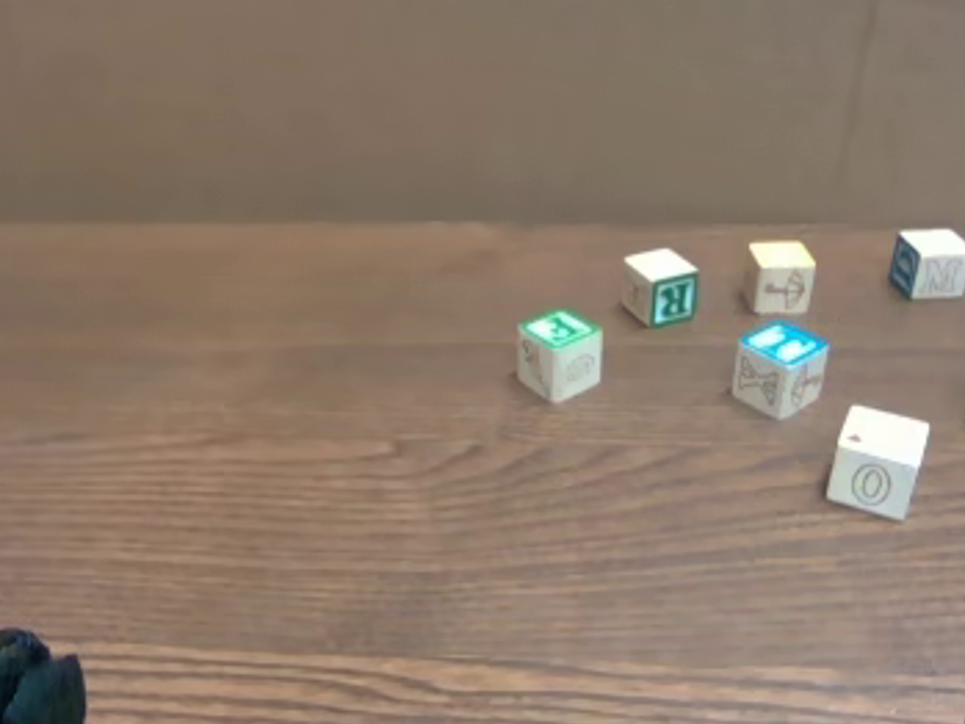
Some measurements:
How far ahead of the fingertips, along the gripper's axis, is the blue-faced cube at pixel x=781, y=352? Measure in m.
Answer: 0.294 m
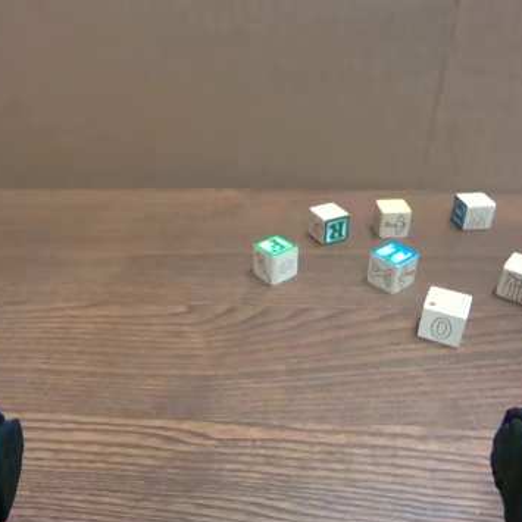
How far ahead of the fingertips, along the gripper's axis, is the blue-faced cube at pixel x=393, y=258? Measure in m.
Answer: 0.294 m
